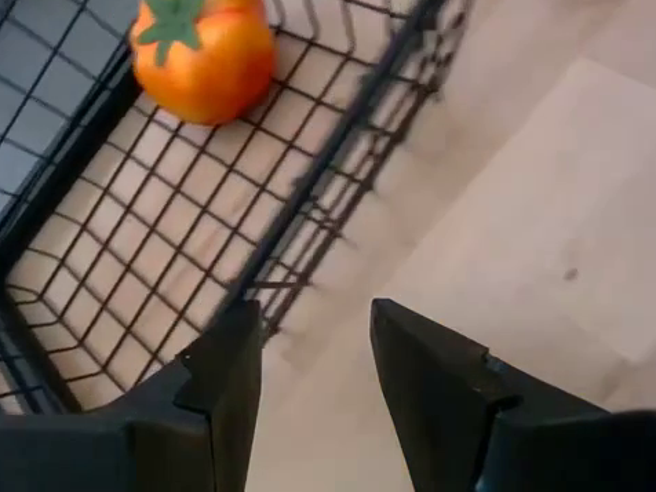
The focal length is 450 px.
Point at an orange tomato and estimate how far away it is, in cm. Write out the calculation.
Position in the image: (203, 37)
Edges: (134, 60), (273, 60)
Size in the image = 273 − 134 = 139 px
Actual size ≈ 7.3 cm
Depth = focal length × actual size / size in the image = 450 × 7.3 / 139 = 23.6 cm
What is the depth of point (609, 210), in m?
0.184
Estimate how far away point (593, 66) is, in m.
0.196
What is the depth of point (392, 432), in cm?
20.0
